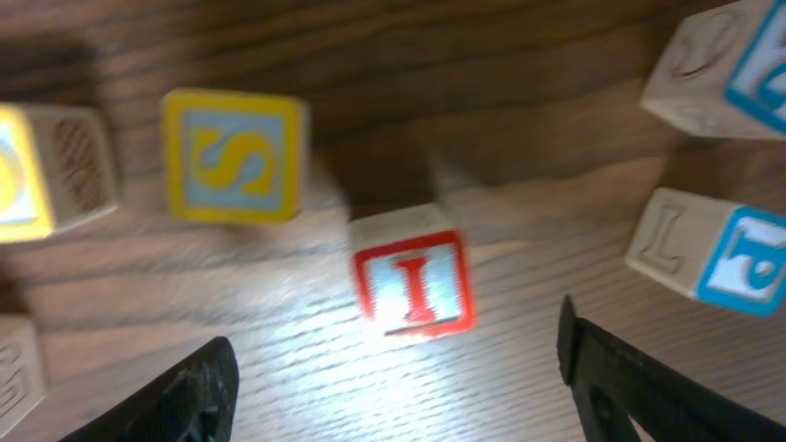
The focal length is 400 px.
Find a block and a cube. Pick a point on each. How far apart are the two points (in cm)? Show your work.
Block: pixel (708, 244), depth ≈ 11.6 cm
Cube: pixel (58, 178), depth ≈ 9.5 cm
Difference in the image plane ≈ 17.4 cm
Depth difference = 11.6 - 9.5 = 2.1 cm
Straight-line distance = sqrt(difference in the image plane^2 + depth difference^2) = sqrt(17.4^2 + 2.1^2) = 17.5 cm
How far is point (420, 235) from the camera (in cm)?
10.4
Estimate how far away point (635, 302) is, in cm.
15.2
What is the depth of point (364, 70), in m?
0.120
